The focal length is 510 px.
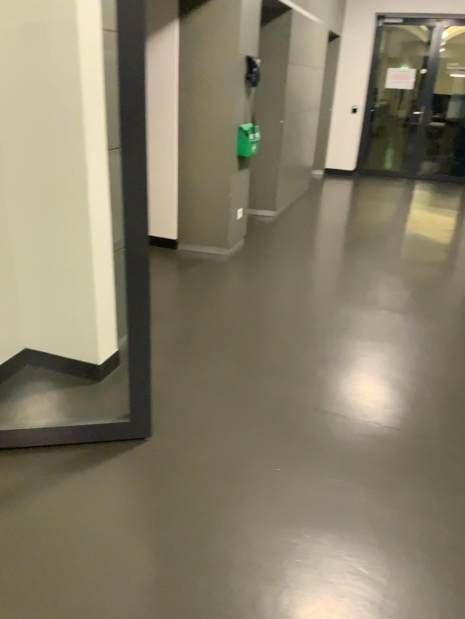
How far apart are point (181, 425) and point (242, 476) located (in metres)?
0.41

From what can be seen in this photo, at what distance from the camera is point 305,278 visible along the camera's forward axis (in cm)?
411

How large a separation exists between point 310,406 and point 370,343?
0.83 meters

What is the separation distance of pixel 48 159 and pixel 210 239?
2379 mm

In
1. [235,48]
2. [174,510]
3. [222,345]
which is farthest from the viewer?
[235,48]

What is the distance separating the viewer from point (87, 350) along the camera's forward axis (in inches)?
103

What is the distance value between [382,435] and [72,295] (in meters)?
1.58

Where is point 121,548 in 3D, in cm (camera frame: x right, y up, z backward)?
(-36, -81, -168)

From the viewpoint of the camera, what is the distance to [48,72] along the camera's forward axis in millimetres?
2078

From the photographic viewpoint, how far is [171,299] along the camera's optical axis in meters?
3.60

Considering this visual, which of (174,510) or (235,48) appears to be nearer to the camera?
(174,510)

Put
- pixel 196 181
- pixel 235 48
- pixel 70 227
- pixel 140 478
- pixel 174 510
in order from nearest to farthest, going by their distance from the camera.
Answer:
pixel 174 510 < pixel 140 478 < pixel 70 227 < pixel 235 48 < pixel 196 181

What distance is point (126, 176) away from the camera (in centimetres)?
183

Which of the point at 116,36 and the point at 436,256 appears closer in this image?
the point at 116,36

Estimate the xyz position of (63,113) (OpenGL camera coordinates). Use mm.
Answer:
(-696, 781, -2121)

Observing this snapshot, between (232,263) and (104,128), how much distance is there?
7.34ft

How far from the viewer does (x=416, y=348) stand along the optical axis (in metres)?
3.09

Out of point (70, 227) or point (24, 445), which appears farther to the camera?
point (70, 227)

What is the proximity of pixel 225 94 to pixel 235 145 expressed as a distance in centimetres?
42

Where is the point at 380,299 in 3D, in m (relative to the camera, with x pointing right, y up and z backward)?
(1.09, 0.02, -3.76)

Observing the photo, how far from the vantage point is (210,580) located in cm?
160

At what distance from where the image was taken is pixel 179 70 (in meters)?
4.04

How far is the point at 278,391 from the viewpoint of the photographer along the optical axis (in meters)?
2.60
